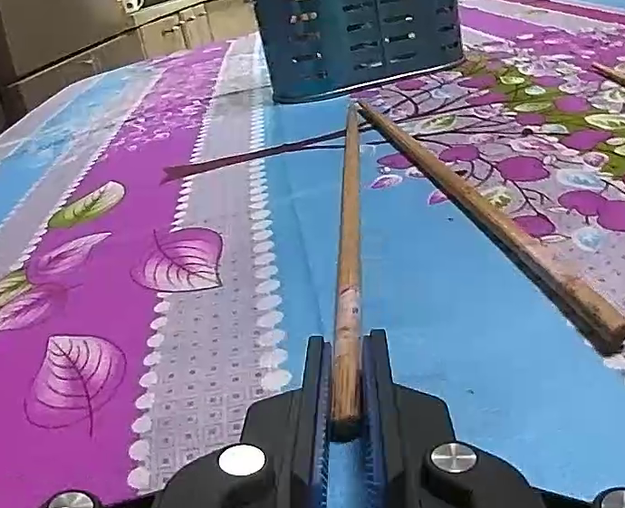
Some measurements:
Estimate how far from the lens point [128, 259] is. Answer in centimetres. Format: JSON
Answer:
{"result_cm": 21.8}
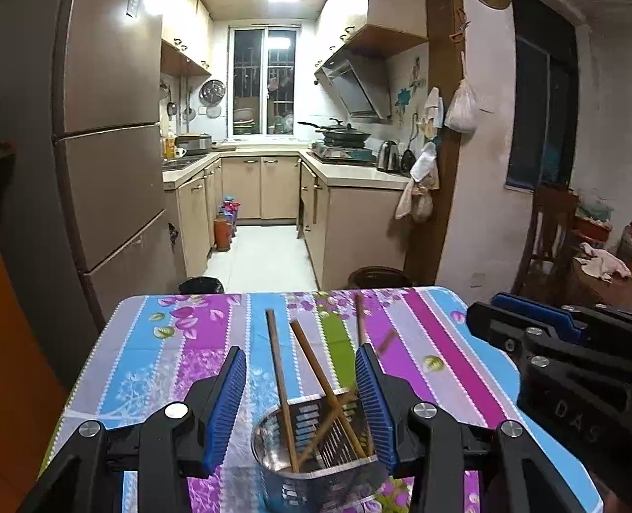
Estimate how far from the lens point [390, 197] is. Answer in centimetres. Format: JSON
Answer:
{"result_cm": 166.3}
